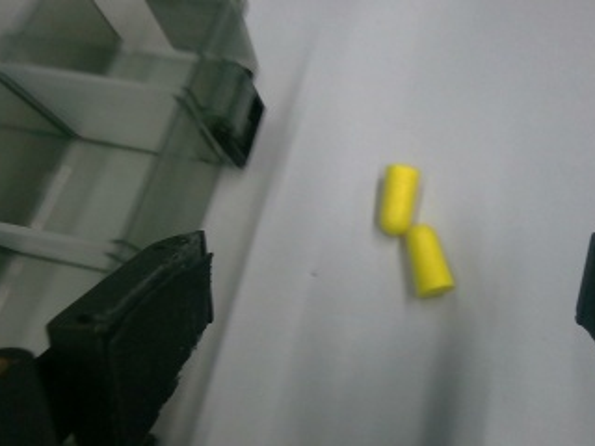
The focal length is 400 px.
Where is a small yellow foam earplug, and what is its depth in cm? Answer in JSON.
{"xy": [434, 281], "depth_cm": 12.4}
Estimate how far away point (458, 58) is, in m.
0.172
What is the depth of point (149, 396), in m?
0.066
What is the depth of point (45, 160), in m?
0.144
